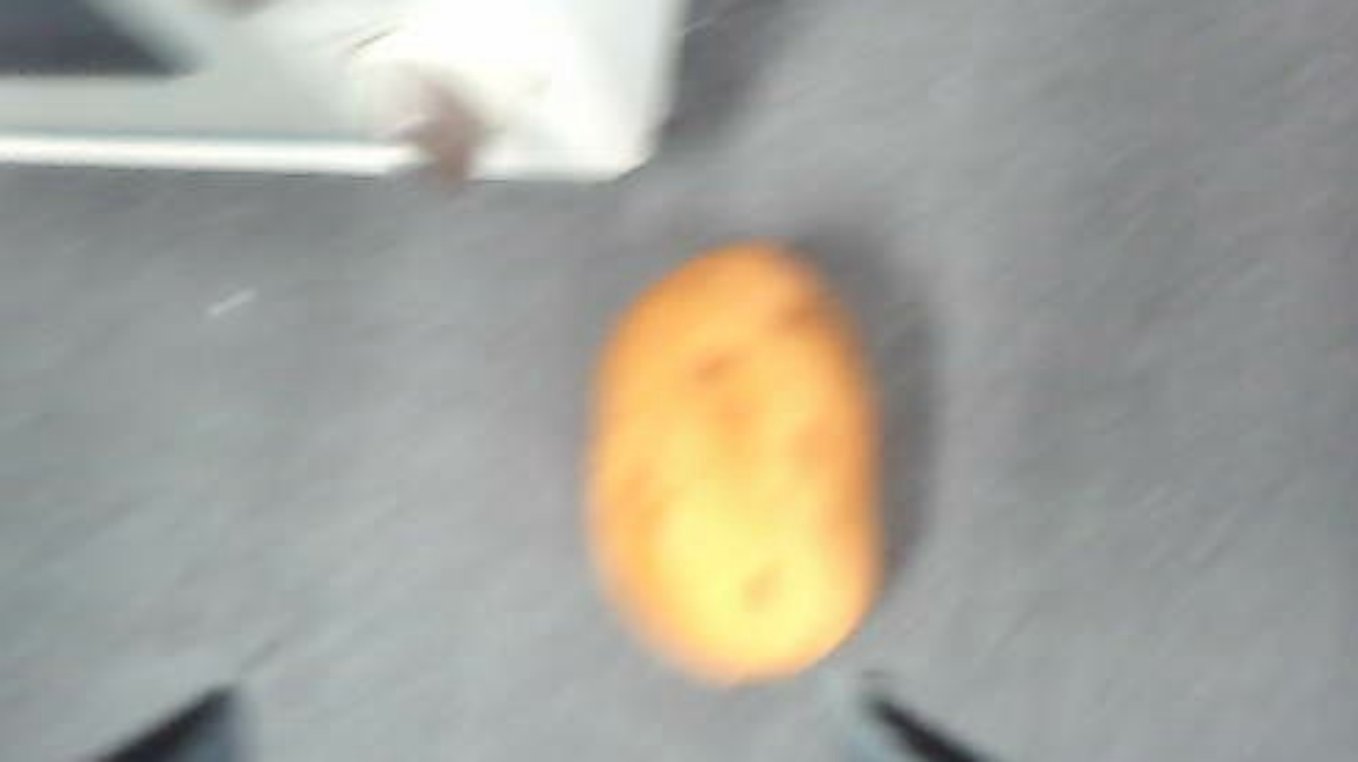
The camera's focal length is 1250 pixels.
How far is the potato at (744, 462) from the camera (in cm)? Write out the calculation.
Physical size ~ 6.4 cm
Edge pixels: (587, 467), (878, 459)
Size in the image = sqrt((878 - 587)**2 + (467 - 459)**2) = 291 px
Depth = focal length * physical size / size in the image = 1250 * 6.4 / 291 = 27.5 cm
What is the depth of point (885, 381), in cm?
30.2
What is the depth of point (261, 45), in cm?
26.7
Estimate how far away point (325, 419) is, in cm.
34.8
